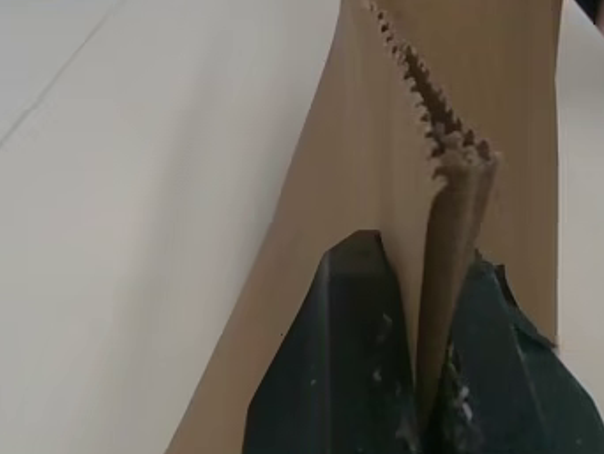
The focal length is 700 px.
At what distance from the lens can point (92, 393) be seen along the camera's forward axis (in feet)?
0.81

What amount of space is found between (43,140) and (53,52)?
13.5 centimetres

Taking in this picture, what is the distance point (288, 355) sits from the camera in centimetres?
6.8

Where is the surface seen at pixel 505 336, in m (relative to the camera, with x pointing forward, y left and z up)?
(0.067, -0.020, -0.011)

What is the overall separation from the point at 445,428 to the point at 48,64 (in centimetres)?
47.5

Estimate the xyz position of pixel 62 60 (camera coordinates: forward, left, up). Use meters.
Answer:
(0.485, 0.165, 0.115)

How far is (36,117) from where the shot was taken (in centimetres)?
41.5

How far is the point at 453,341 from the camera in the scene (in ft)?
0.22

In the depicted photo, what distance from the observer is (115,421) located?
0.774 feet

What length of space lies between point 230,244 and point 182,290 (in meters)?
0.03

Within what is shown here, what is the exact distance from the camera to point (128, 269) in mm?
298

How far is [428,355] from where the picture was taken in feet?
0.22

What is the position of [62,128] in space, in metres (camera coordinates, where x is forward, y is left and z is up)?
(0.402, 0.136, 0.057)

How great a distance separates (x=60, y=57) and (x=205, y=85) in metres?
0.12

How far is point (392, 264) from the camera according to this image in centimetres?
7.6

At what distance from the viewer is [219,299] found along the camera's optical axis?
11.00 inches
